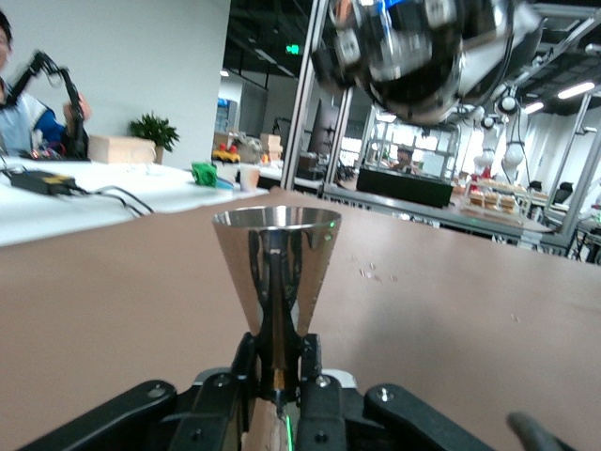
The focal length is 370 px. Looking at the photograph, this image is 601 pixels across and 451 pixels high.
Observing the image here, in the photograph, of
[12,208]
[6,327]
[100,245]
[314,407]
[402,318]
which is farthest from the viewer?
[12,208]

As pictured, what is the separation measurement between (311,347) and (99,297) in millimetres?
329

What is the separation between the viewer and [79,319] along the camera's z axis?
34.1 cm

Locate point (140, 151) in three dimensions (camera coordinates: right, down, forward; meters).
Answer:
(-0.639, -0.304, 1.420)

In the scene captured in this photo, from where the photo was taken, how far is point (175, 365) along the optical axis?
0.305 meters

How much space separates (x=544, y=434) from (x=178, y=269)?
0.440m

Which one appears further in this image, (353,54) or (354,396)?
(353,54)

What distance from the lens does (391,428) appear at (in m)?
0.101

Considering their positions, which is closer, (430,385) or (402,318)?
(430,385)

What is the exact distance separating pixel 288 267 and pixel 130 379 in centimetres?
23.3

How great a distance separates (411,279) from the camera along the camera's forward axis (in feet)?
2.144

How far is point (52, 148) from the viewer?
1.228m

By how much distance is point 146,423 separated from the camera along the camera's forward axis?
0.337 feet

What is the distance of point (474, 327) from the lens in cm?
49.7

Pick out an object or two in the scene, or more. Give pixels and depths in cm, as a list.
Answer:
- grey-rimmed cup (276, 272): 11.6 cm

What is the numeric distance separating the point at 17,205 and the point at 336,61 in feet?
2.207

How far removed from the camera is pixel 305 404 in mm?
105

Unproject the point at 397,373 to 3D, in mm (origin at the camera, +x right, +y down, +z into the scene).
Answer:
(93, 142, 356)
